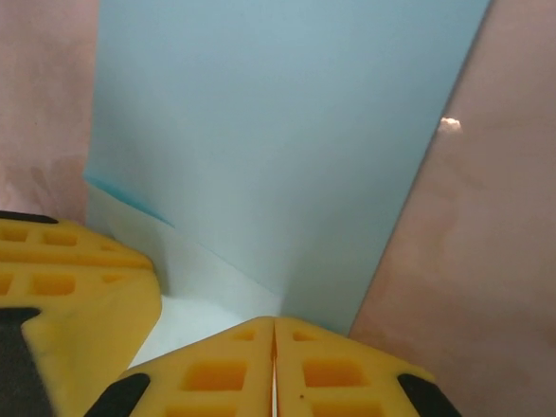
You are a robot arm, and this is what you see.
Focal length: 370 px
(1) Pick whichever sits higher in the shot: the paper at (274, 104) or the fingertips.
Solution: the paper at (274, 104)
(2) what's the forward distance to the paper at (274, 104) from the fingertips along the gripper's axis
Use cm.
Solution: 1.4
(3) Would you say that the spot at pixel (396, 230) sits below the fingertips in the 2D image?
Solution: no
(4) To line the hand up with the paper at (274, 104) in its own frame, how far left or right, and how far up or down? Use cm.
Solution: 0.1 left and 5.4 up
